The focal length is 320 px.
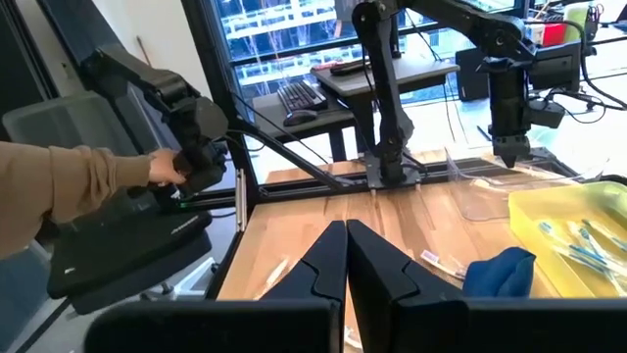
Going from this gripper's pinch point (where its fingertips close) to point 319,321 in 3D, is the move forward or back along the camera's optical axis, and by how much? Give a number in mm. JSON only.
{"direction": "back", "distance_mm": 75}

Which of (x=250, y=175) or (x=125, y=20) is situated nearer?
(x=250, y=175)

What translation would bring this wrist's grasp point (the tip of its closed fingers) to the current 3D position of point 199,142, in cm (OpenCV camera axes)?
(-21.7, -7.6, 43.4)

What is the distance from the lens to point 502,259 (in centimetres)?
48.8

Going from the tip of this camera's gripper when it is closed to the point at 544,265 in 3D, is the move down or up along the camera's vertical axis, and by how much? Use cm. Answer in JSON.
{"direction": "down", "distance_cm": 12.1}

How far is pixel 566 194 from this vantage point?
0.577 meters

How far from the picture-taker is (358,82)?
1205mm

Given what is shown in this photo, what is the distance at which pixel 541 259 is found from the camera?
1.643ft

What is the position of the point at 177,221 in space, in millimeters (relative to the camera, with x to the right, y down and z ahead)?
(-596, 187, 1328)

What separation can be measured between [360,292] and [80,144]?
1612 mm

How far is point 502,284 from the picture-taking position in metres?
0.451

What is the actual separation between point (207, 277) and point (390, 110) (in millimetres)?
1494

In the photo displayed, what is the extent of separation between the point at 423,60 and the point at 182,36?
9.483 feet

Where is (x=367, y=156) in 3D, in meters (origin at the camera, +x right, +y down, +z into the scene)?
(0.137, -0.057, 0.905)

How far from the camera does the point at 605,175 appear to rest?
2.013ft

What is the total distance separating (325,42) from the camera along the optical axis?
11.399ft

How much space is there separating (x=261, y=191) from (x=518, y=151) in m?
0.583

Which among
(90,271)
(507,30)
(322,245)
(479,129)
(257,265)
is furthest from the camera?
(479,129)

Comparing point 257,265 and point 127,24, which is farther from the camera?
point 127,24

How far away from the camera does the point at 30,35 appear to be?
86.26 inches

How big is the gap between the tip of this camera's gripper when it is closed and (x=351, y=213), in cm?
62.7

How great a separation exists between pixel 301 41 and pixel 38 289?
3072 millimetres

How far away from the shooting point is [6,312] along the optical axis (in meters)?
1.648

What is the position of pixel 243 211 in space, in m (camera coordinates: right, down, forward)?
(-0.184, 0.084, 0.766)

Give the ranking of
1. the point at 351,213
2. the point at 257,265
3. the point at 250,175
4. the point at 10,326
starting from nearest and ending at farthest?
1. the point at 257,265
2. the point at 351,213
3. the point at 250,175
4. the point at 10,326

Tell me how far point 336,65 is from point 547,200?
1.071 metres
